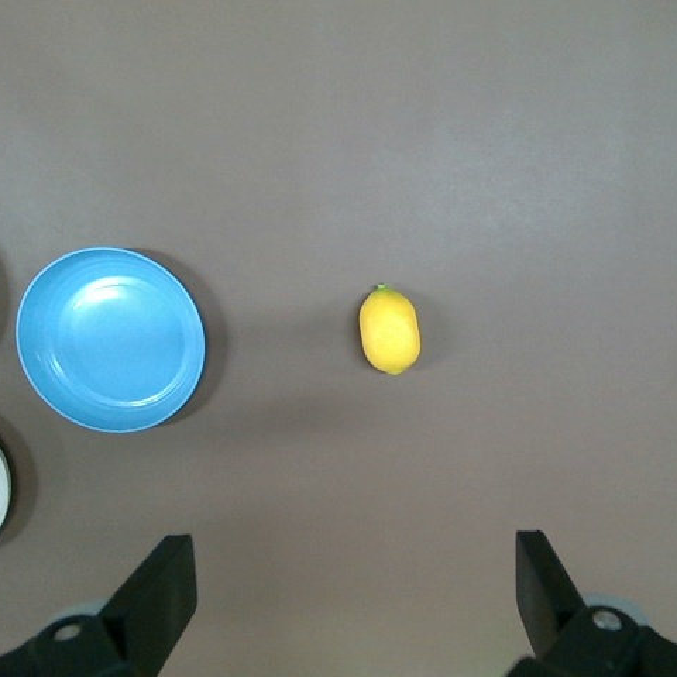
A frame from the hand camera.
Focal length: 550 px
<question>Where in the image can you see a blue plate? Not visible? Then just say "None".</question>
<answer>[109, 339]</answer>
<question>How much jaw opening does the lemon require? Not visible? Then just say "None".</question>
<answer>about 0.061 meters</answer>
